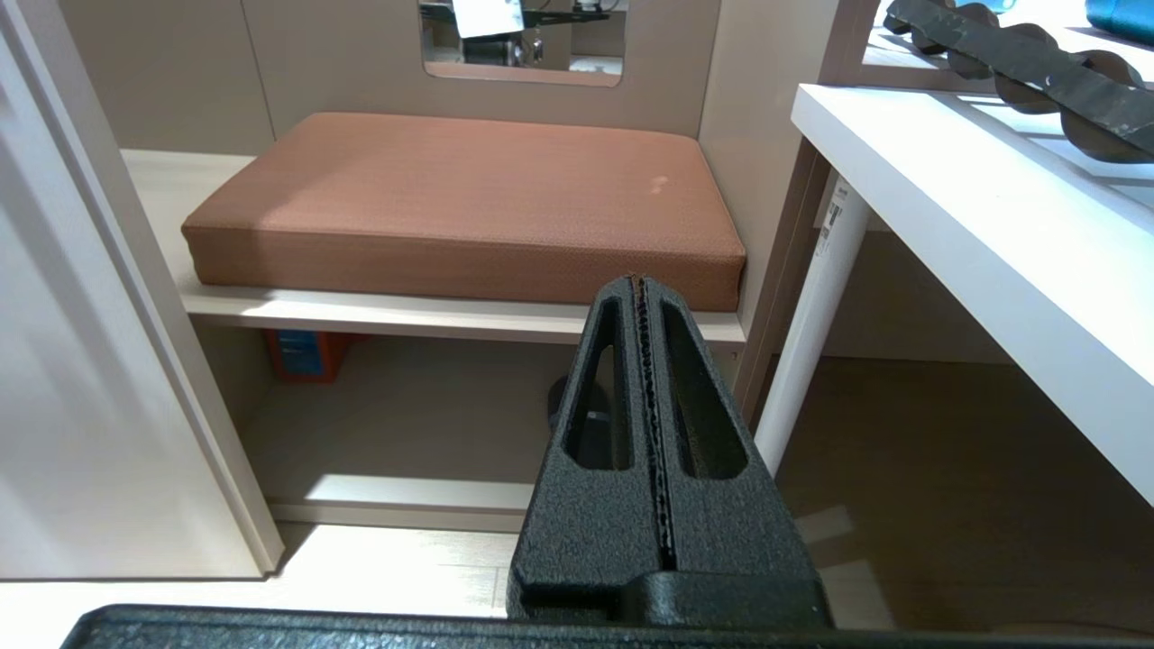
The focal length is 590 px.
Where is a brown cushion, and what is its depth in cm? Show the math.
Position in the image: (469, 204)
Edge pixels: (211, 194), (733, 223)
Apparent size = √((733 - 211)² + (223 - 194)²) = 523 px
Actual size ≈ 65.5 cm
Distance from the camera = focal length × actual size / apparent size = 590 × 65.5 / 523 = 73.9 cm
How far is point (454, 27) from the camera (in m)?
0.978
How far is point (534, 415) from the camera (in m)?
1.052
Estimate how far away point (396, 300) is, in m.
0.720
